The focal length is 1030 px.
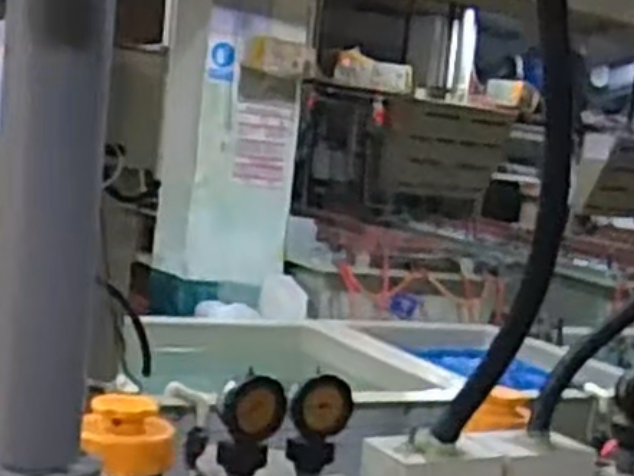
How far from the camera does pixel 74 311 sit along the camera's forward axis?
44.32 inches

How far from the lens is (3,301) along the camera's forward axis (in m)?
1.13

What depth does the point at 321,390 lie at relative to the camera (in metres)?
1.21

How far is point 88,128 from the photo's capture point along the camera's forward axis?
1.13m

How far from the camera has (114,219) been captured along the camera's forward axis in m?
2.21

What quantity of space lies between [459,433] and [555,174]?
0.36 meters

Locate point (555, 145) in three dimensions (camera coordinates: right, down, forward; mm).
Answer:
(274, -105, 1185)

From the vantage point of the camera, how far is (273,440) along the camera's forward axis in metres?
1.21

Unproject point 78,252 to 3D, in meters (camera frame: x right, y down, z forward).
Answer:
(-0.258, 0.016, 1.126)

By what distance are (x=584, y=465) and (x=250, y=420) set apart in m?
0.51

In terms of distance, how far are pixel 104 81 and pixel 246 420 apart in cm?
40.6

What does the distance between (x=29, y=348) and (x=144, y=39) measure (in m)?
1.24

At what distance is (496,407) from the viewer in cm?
162.7

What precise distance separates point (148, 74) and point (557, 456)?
1.24 metres

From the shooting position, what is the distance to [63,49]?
1.12m

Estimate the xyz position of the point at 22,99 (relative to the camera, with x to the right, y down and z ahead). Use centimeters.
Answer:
(-31.3, -14.6, 112.1)

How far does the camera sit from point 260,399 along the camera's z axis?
116.9 centimetres

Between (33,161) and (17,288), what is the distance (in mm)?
137
